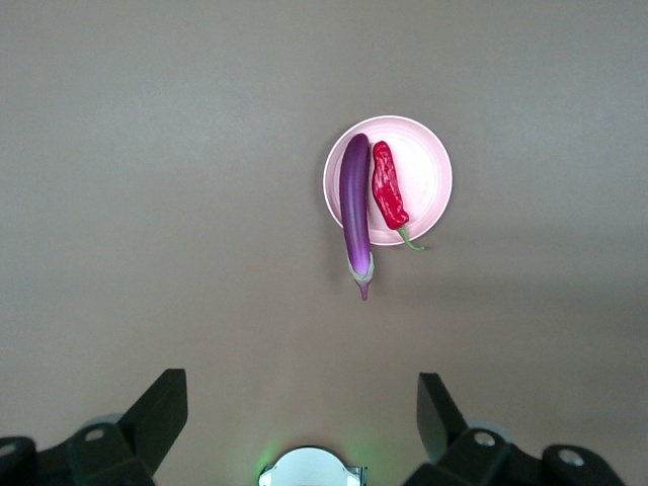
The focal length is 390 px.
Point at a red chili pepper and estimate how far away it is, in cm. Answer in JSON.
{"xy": [386, 191], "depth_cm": 58.8}
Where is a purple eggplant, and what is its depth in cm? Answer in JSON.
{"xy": [354, 171], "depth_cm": 57.2}
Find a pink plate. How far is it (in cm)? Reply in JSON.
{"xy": [421, 161], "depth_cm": 61.9}
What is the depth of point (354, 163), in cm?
57.2
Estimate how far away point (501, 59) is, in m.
0.594
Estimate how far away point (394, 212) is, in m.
0.593
